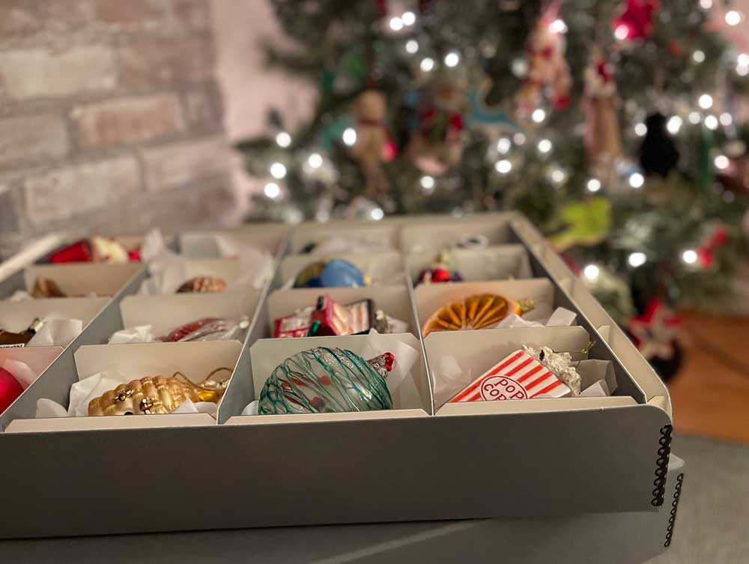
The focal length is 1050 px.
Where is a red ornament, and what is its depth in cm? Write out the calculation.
Location: (655, 331)
Endpoints: (654, 297), (655, 357)
Apparent span = sqrt((655 - 654)**2 + (357 - 297)**2) = 60 px
True span ~ 7.7 cm
Distance = focal length * true span / apparent span = 1050 * 7.7 / 60 = 134.8 cm
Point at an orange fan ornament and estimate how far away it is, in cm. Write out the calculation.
Location: (474, 313)
Endpoints: (424, 323), (529, 302)
Apparent span = sqrt((529 - 424)**2 + (323 - 302)**2) = 107 px
True span ~ 8.6 cm
Distance = focal length * true span / apparent span = 1050 * 8.6 / 107 = 84.4 cm
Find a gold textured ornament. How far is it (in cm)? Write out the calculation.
Location: (157, 394)
Endpoints: (88, 406), (228, 382)
Apparent span = sqrt((228 - 88)**2 + (406 - 382)**2) = 142 px
True span ~ 9.7 cm
Distance = focal length * true span / apparent span = 1050 * 9.7 / 142 = 71.7 cm
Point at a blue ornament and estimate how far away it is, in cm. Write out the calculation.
Location: (329, 275)
Endpoints: (296, 276), (362, 274)
Apparent span = sqrt((362 - 296)**2 + (276 - 274)**2) = 66 px
True span ~ 5.7 cm
Distance = focal length * true span / apparent span = 1050 * 5.7 / 66 = 90.7 cm
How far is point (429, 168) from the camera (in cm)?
125.0
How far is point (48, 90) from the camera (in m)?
1.128
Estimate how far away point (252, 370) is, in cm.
76.7
